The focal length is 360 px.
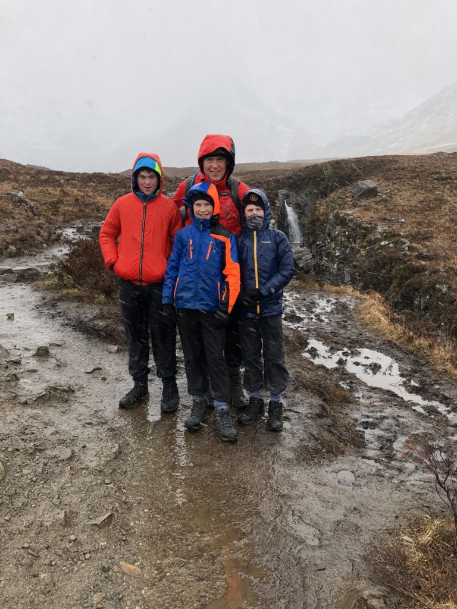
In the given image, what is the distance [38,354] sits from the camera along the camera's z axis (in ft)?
19.5

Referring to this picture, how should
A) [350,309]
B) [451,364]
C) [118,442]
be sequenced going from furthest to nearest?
[350,309], [451,364], [118,442]

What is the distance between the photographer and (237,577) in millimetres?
2660

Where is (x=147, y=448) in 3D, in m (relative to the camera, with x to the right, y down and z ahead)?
(-0.91, 1.64, 4.05)

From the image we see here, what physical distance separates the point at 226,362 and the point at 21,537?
9.20 ft

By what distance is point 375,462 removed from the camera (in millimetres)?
4293

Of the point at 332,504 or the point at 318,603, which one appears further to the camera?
the point at 332,504

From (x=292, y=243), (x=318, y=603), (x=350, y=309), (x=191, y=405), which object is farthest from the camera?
(x=292, y=243)

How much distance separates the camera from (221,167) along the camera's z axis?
4.24 meters

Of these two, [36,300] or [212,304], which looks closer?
[212,304]

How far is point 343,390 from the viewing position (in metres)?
6.28

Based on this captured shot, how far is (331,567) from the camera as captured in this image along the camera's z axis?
108 inches

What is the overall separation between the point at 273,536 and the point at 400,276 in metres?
13.4

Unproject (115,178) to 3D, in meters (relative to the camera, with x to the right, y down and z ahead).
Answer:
(-11.35, -12.73, 36.00)

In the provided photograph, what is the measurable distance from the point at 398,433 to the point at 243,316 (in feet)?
9.53

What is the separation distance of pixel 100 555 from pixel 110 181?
118ft

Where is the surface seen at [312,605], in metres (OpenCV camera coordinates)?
(0.57, 2.07, 2.46)

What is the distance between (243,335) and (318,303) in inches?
359

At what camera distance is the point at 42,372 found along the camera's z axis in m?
5.42

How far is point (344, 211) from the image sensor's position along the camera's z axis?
21.2 meters

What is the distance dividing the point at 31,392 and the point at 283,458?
3417 millimetres

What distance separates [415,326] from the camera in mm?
10586

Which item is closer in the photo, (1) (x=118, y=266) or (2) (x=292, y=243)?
(1) (x=118, y=266)
